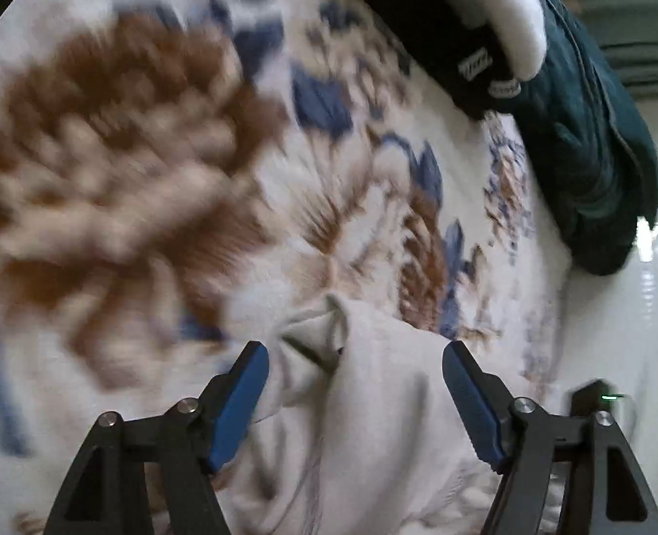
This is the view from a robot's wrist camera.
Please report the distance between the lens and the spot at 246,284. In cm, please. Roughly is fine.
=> 11 centimeters
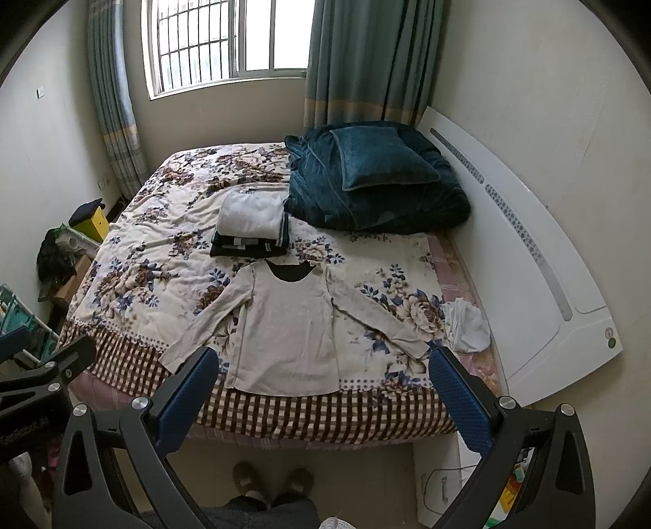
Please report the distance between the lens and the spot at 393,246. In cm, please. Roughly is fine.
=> 109 centimeters
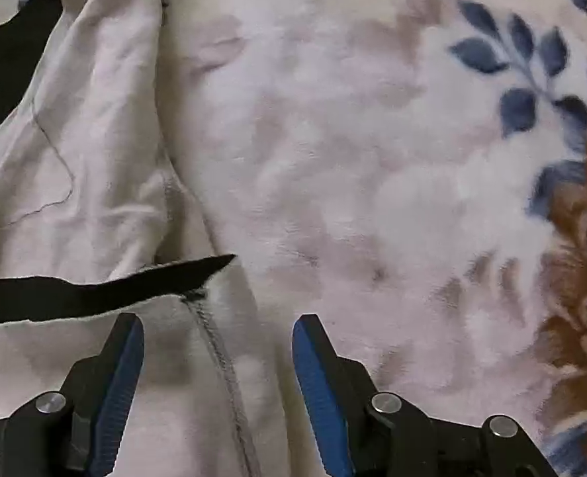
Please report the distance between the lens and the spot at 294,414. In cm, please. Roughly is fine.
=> 15 centimeters
